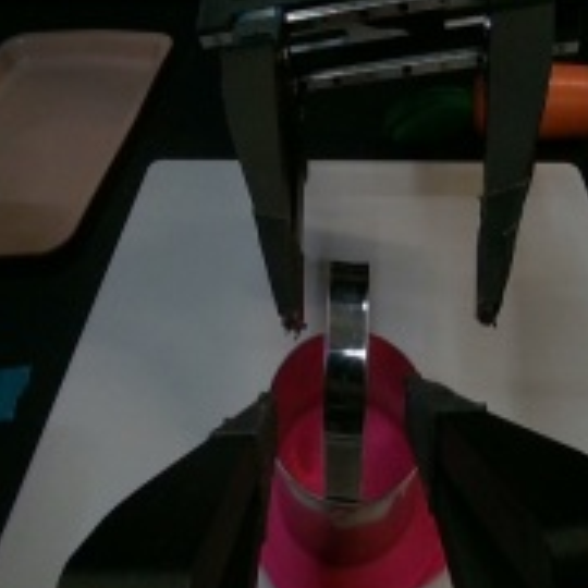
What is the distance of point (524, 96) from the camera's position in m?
0.164

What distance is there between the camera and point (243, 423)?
12.0 cm

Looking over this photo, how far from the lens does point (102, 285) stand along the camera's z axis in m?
0.288

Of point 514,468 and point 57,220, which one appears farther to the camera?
point 57,220

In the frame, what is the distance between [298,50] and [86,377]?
0.154 metres

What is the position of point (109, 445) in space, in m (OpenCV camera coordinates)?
(-0.081, 0.050, 0.229)

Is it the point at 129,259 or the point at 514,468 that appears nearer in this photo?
the point at 514,468

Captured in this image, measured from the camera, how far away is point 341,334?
13.6cm

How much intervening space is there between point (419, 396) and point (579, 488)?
0.051m

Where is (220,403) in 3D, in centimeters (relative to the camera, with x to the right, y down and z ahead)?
(-3.4, 3.8, 23.7)

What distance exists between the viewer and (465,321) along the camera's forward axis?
0.841 ft

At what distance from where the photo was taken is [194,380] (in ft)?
0.809

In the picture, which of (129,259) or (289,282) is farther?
(129,259)

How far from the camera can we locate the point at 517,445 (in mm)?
93

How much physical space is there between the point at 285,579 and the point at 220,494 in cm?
9.8

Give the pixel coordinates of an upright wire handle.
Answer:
(344, 302)

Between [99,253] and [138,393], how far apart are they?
0.089 metres

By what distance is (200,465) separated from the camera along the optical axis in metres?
0.101
